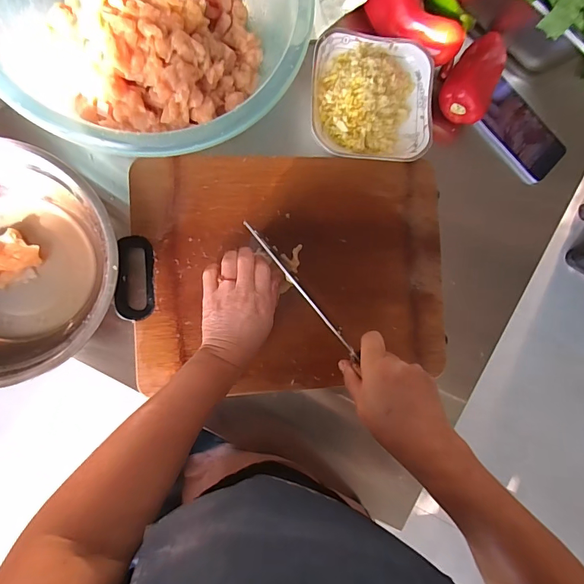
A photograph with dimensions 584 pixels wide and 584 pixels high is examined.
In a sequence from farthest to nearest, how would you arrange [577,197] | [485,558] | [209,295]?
[577,197] > [209,295] > [485,558]

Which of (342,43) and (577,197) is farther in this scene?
(577,197)

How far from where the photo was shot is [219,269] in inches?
16.97

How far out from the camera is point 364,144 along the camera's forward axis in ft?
1.60

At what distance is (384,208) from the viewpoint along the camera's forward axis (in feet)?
1.63

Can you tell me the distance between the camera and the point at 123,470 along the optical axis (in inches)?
12.64

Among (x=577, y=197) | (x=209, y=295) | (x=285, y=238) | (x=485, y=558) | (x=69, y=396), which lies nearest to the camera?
(x=485, y=558)

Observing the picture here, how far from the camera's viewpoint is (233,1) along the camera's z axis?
1.520 feet

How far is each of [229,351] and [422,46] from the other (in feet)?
1.49

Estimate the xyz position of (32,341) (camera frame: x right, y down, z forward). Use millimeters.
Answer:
(-296, 57, 436)

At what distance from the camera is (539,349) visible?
1530 mm

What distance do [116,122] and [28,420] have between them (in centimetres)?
110.9

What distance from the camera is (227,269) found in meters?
0.42

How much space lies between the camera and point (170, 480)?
339mm

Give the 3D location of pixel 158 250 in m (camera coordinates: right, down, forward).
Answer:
(-0.159, -0.049, 0.455)

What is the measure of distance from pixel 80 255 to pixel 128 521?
29.8 cm

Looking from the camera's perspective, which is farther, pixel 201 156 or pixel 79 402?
pixel 79 402

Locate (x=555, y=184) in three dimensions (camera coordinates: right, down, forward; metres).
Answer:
(0.390, -0.158, 0.565)

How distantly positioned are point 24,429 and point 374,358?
1.25 m

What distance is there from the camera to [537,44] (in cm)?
53.3

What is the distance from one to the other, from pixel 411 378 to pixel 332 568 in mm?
184

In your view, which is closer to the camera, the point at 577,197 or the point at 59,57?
the point at 59,57

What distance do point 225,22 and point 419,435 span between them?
0.51m
